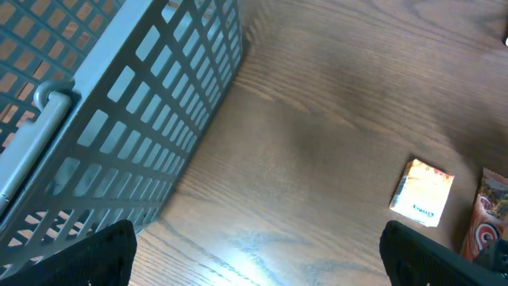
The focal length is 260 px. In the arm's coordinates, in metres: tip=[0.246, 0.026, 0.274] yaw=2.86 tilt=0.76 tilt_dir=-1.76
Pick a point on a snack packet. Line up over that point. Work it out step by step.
Snack packet: at (418, 201)
Where the gripper would land: (270, 225)
Offset right in the image ~ 0.191 m
Offset up in the image ~ 0.032 m
Image right, in the arm's axes = (cos(yaw), sin(yaw)) = (cos(2.86), sin(2.86)) = (-0.961, 0.278)
Image up, in the arm's axes = (-sin(yaw), cos(yaw)) = (-0.278, -0.961)
Move = offset right * image right + offset up * image up = 0.191 * (-0.961, 0.278) + 0.032 * (-0.278, -0.961) = (-0.192, 0.022) m
Target = tip + move = (0.246, 0.026) + (-0.192, 0.022) = (0.054, 0.048) m
Distance to move = sqrt((-0.192)**2 + 0.022**2) = 0.193 m
Already lined up (within 0.02 m)? 0.193 >= 0.02, so no
